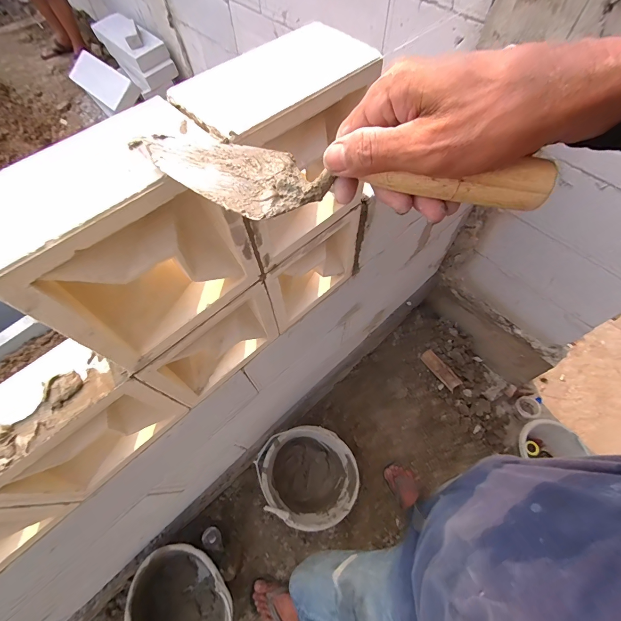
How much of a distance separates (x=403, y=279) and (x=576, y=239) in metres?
0.467

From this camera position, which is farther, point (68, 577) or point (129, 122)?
point (68, 577)

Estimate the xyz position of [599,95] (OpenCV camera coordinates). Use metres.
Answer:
(0.138, -0.103, 0.154)

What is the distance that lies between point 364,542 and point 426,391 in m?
0.606

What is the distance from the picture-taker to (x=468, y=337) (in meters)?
1.360

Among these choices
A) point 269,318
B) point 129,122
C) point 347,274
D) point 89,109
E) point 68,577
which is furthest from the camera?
point 89,109

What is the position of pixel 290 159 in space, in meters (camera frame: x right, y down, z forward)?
(-0.017, -0.127, 0.271)

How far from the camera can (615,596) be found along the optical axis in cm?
19.1

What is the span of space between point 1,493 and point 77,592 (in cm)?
67.6

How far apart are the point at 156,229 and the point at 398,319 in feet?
3.761

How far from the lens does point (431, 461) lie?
4.246 ft

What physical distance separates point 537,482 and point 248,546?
1037 mm

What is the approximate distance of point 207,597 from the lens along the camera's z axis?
37.17 inches

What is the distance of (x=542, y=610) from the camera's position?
0.731 feet

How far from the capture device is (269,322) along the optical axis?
21.85 inches

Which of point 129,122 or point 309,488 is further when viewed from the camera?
point 309,488

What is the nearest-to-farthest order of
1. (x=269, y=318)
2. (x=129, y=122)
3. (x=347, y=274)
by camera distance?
1. (x=129, y=122)
2. (x=269, y=318)
3. (x=347, y=274)

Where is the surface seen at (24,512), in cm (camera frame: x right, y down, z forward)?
(-36.8, 26.1, 41.5)

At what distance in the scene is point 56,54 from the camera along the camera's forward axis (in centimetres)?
190.5

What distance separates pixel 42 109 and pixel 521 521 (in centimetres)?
270.2

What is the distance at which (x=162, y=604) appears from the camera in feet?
2.862

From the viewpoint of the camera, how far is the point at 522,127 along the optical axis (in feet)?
0.529

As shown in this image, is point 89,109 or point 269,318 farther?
point 89,109
